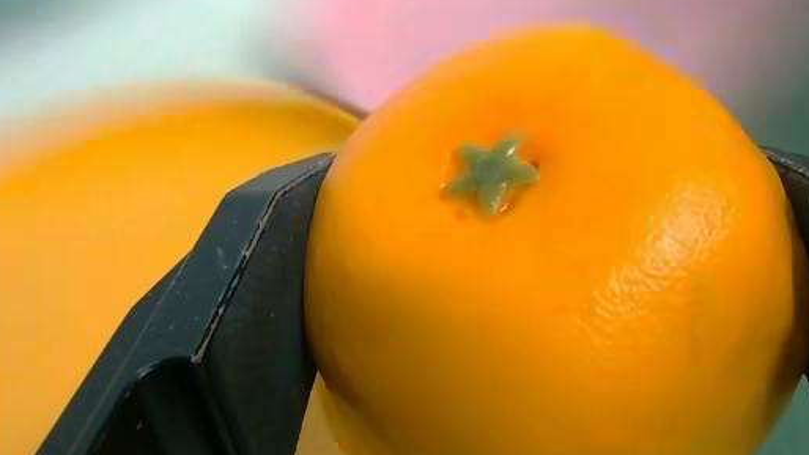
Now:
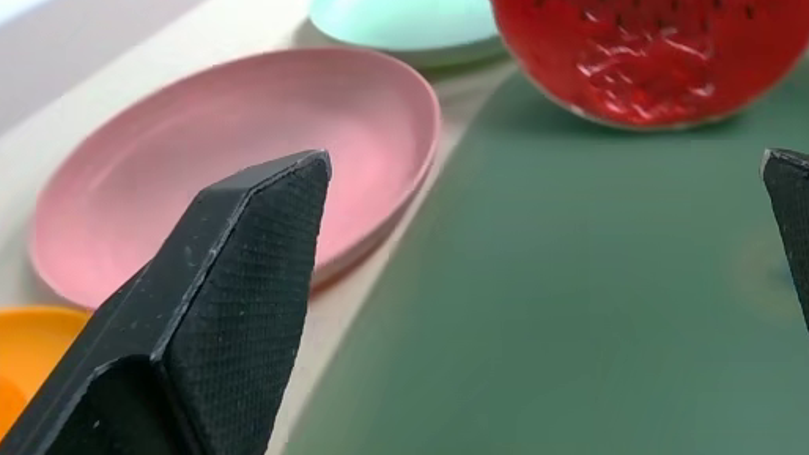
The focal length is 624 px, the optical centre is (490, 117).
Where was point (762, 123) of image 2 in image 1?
out of view
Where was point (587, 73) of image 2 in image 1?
out of view
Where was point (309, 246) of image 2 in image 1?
on the gripper
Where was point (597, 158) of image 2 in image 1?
out of view
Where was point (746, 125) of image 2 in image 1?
out of view
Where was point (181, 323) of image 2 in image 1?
on the gripper
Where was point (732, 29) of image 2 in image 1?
out of view
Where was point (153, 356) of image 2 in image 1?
on the gripper
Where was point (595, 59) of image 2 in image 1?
out of view
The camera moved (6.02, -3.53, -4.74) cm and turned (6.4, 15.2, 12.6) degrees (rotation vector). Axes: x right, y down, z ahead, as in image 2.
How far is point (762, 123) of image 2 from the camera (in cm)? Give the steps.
Match in image 1: out of view, so can't triangulate
Depth ≈ 29.7 cm
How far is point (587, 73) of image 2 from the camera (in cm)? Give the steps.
Match in image 1: out of view, so can't triangulate
Depth ≈ 29.7 cm
